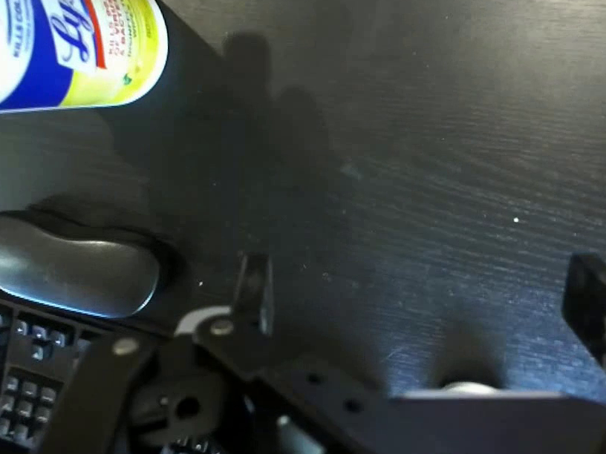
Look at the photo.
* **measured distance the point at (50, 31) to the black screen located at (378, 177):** not in view
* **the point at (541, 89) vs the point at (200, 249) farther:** the point at (200, 249)
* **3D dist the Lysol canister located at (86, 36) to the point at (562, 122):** 33.7 centimetres
